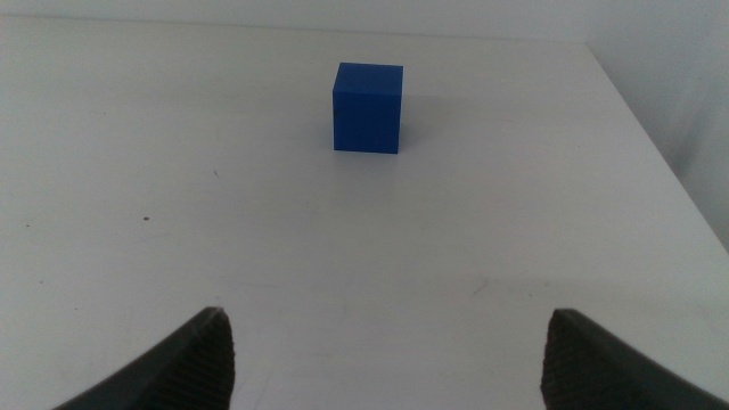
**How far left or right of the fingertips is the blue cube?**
Left: 0.4 cm.

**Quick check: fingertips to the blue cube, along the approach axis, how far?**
Around 28.5 cm.

